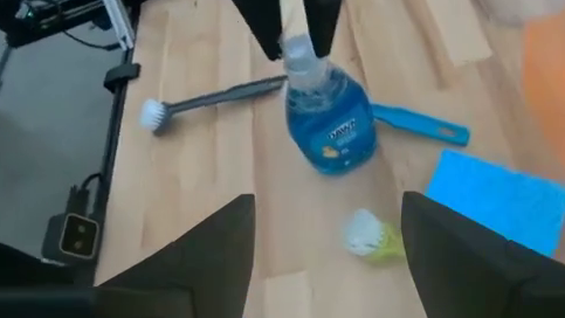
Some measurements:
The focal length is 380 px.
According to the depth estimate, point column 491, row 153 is 34.1 cm from the camera.
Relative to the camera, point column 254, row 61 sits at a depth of 49.6 cm.
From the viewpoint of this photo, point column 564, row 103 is 33.8 cm away.
